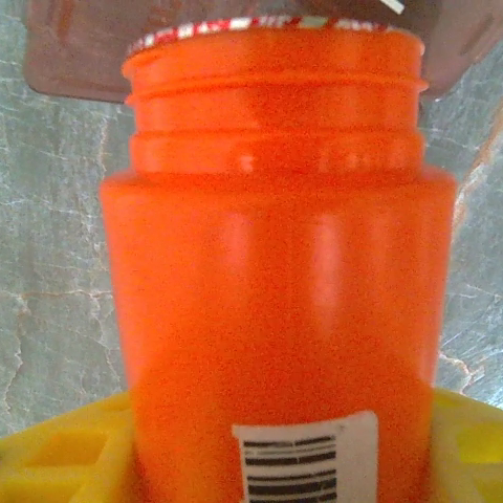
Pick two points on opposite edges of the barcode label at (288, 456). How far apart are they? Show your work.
Real span ~ 2.0 cm
Endpoints: (240, 456), (377, 456)
Span in pixels = 377 - 240 = 137 px
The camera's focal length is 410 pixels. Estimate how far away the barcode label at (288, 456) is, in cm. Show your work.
Distance = focal length * real span / span in pixels = 410 * 2.0 / 137 = 6.0 cm
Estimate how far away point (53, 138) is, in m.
0.129
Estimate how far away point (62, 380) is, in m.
0.206
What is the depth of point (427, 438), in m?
0.068
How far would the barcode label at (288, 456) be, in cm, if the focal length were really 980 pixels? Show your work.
Distance = focal length * real span / span in pixels = 980 * 2.0 / 137 = 14.3 cm
